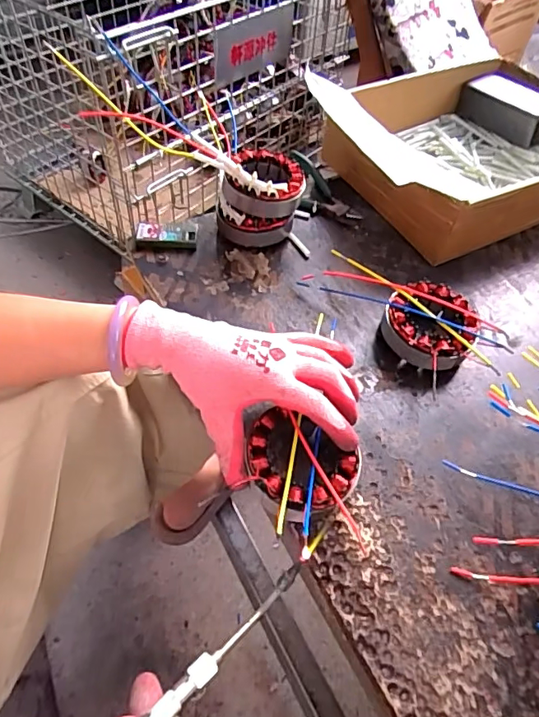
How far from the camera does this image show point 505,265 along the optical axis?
1.878ft

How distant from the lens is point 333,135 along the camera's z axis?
0.63m

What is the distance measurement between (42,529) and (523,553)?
384 mm

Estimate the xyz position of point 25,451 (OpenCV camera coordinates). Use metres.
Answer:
(-0.192, 0.072, 0.397)

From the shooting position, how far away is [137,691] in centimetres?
30.2

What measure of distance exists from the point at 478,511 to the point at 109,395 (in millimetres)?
321

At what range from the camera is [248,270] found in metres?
0.54

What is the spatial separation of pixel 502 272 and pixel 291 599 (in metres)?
0.62

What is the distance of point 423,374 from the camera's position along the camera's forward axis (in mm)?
479

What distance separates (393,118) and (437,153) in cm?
8.0

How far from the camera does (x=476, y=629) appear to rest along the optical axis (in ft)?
1.19

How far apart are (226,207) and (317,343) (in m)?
0.21

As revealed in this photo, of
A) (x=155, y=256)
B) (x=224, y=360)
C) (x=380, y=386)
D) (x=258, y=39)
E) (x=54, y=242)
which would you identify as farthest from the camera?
(x=54, y=242)

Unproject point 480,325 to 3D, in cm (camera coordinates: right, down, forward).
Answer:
(20.0, -3.3, 47.5)

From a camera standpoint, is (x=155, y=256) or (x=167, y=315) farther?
(x=155, y=256)

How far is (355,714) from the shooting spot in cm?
79.5

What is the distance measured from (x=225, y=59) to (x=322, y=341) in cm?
87.1

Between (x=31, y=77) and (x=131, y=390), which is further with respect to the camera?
(x=31, y=77)

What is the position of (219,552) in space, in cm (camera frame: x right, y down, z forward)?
(-8.8, 33.5, 90.9)

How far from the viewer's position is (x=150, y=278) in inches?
20.51

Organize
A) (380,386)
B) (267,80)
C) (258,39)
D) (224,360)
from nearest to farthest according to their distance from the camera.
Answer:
(224,360), (380,386), (258,39), (267,80)

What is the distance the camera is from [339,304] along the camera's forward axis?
51.5cm
